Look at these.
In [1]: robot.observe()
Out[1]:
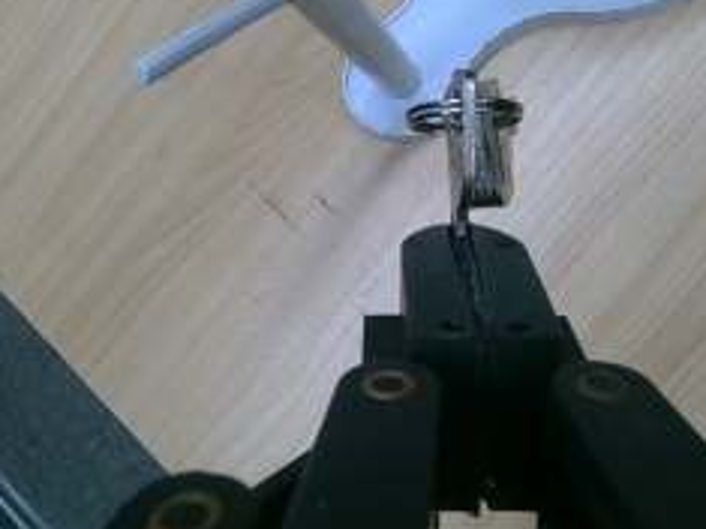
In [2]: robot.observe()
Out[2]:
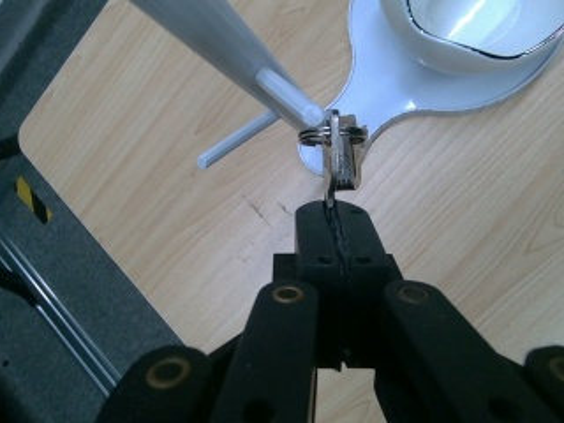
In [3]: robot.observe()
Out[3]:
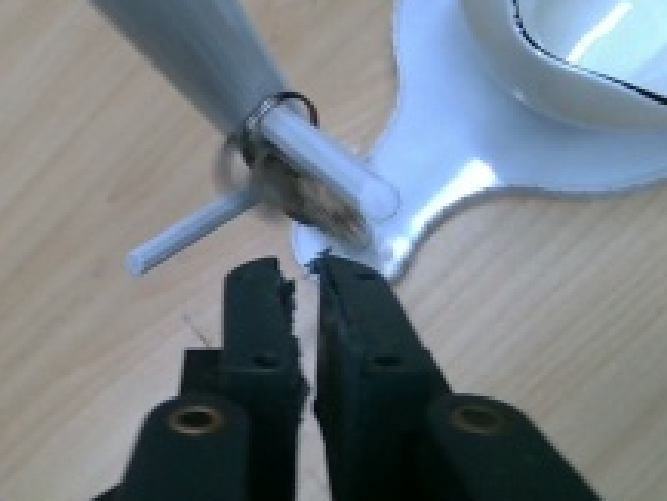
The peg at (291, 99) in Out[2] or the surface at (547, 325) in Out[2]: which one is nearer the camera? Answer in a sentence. Of the peg at (291, 99) in Out[2] and the surface at (547, 325) in Out[2], the shallower in depth is the peg at (291, 99) in Out[2].
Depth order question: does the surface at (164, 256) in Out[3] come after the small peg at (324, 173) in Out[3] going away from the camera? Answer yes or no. Yes.
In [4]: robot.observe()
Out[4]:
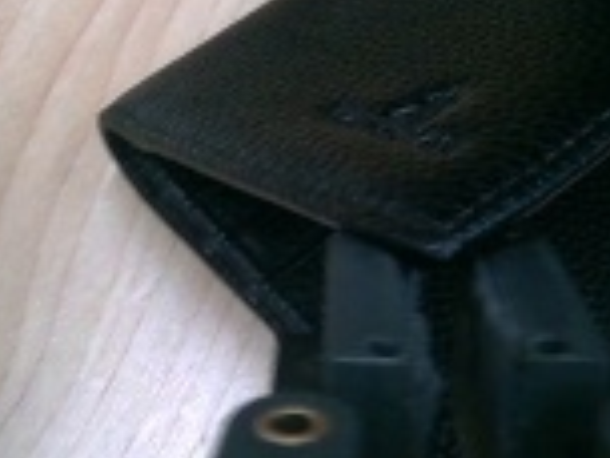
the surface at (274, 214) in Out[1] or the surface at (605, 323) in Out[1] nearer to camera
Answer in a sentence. Depth-wise, of the surface at (274, 214) in Out[1] and the surface at (605, 323) in Out[1], the nearer is the surface at (605, 323) in Out[1].
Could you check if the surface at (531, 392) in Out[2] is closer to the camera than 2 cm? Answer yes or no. No.
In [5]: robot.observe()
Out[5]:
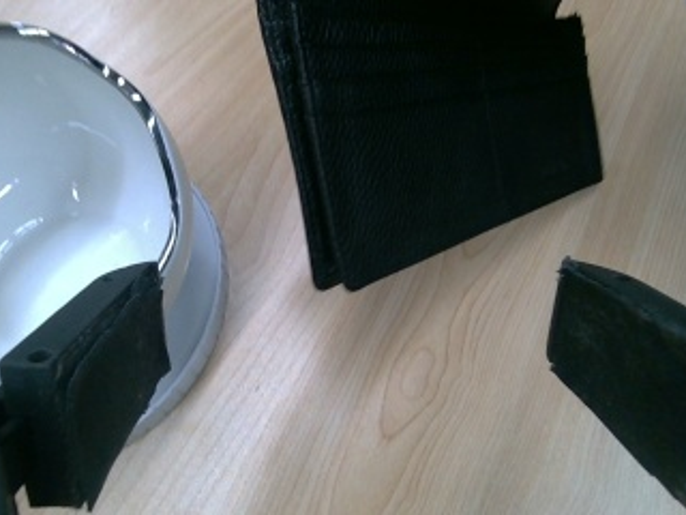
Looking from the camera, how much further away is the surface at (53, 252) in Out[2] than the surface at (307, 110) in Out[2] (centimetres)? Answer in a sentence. The surface at (53, 252) in Out[2] sits deeper in the scene than the surface at (307, 110) in Out[2], by 111.2 cm.
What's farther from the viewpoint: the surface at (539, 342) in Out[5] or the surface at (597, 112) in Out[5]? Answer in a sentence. Between the surface at (539, 342) in Out[5] and the surface at (597, 112) in Out[5], the greater distance from the camera belongs to the surface at (597, 112) in Out[5].
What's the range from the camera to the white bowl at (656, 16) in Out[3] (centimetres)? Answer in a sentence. Looking through the camera, the white bowl at (656, 16) in Out[3] is about 32.2 cm away.
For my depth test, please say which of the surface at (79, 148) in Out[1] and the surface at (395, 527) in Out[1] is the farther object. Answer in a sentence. Of the surface at (79, 148) in Out[1] and the surface at (395, 527) in Out[1], the more distant from the viewpoint is the surface at (79, 148) in Out[1].
